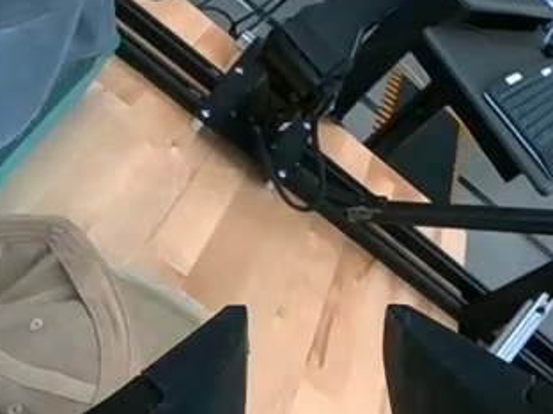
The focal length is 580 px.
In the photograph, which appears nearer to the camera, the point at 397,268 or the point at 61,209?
the point at 61,209

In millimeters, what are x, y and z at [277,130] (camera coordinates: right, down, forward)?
(0, -85, 644)

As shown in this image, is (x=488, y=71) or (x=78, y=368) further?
(x=488, y=71)

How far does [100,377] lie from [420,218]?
1.291ft

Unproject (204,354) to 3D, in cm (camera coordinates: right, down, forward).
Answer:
(-1.0, 2.1, 8.1)

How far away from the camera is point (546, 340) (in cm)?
78.2

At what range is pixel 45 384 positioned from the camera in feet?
1.24

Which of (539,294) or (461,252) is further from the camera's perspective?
(461,252)

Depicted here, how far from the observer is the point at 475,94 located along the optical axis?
3.332 feet

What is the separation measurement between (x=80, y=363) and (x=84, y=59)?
255mm

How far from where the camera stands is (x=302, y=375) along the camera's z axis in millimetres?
537

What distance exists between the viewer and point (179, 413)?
66 mm

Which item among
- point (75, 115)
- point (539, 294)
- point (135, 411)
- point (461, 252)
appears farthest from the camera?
point (461, 252)

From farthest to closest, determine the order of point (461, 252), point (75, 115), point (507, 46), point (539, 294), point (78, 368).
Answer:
point (507, 46), point (461, 252), point (539, 294), point (75, 115), point (78, 368)

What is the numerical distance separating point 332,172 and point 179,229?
0.24m

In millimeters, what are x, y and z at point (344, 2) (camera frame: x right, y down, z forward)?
(66, -201, 578)

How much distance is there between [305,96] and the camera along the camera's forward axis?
0.59 m

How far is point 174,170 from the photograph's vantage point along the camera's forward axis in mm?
588

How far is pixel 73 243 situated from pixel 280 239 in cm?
25.0

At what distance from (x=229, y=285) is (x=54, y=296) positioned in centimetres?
17.9

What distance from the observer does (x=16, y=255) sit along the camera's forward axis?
1.334 feet

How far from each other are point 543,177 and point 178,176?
0.66 metres

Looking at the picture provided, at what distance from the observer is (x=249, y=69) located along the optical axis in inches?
27.06
